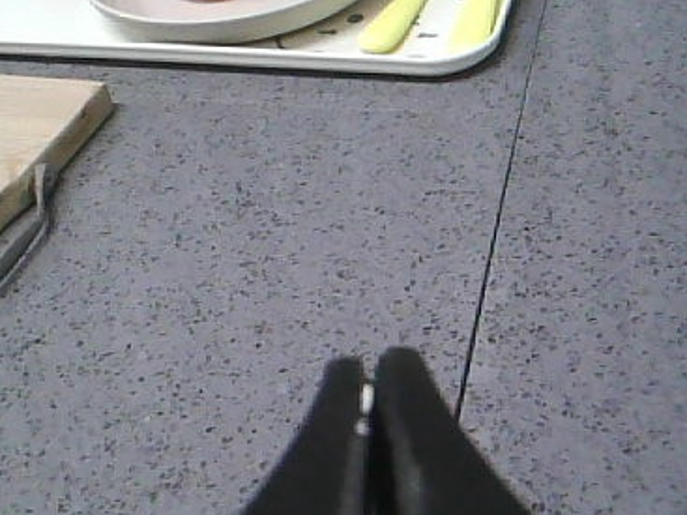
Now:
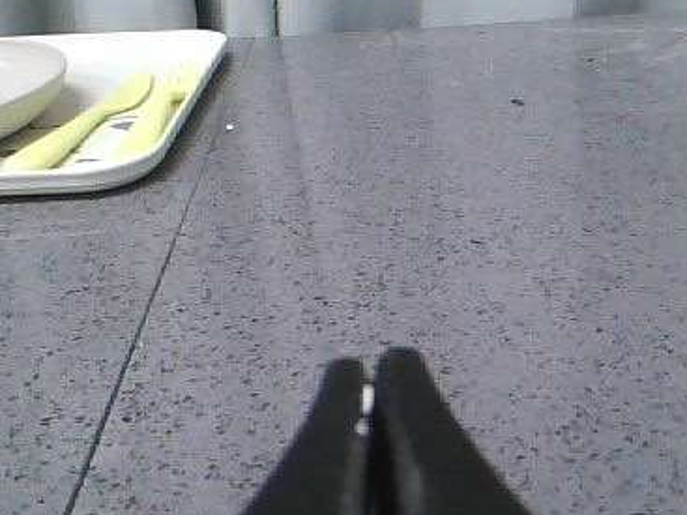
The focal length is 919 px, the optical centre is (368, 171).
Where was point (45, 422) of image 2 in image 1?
[426, 331]
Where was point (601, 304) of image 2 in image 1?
out of view
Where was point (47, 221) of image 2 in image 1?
[399, 106]
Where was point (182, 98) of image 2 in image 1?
out of view
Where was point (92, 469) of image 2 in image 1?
[469, 386]
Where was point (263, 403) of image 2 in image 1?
[607, 346]
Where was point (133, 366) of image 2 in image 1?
[491, 284]
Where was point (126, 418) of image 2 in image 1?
[491, 339]
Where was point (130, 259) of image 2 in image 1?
[476, 162]
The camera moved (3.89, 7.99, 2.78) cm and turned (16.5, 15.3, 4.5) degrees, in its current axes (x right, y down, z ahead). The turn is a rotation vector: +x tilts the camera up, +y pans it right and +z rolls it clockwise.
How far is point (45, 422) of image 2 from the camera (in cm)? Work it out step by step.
Match in image 1: (426, 331)
Lens distortion: small
With the camera's turn undone = (426, 331) rotated by (-16.5, -15.3, -4.5) degrees = (195, 638)
Disparity in y = 638 − 422 = 216 px
Pixels from centre = 638 − 171 = 467 px
Depth = (focal length × move down − pixels from centre × move ahead) / disparity = (919 × 7.99 − 467 × 2.78) / 216 = (7342.81 − 1298.26) / 216 = 6044.55 / 216 = 28.0 cm
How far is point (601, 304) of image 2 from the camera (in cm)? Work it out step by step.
Match in image 1: out of view, so can't triangulate
Estimated depth ≈ 32.1 cm
